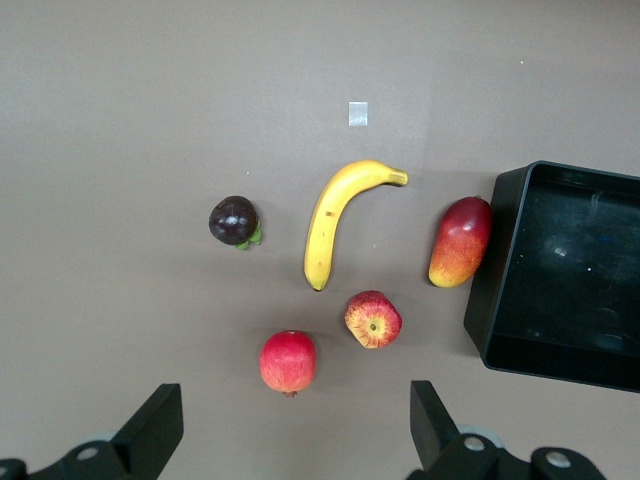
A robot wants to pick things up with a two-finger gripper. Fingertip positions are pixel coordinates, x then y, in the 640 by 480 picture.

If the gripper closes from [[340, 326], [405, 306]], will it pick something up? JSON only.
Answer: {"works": true}

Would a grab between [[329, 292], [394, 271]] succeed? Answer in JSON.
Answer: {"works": false, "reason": "misses"}

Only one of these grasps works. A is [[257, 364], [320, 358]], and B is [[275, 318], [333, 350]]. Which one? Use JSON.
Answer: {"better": "A", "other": "slips"}

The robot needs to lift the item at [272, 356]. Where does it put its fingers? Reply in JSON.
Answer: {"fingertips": [[255, 351], [321, 367]]}

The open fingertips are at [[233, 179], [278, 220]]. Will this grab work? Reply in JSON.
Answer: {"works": false, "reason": "slips"}

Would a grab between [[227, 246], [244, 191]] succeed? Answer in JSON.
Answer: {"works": true}

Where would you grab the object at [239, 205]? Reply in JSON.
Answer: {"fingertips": [[224, 190], [249, 250]]}

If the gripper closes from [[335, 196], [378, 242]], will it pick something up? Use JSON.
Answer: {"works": false, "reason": "finger_hits_object"}

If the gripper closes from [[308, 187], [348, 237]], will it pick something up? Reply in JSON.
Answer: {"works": true}

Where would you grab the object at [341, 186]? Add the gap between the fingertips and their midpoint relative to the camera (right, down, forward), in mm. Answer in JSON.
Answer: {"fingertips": [[310, 195], [347, 223]], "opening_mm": 60, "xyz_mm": [8, -45, 507]}

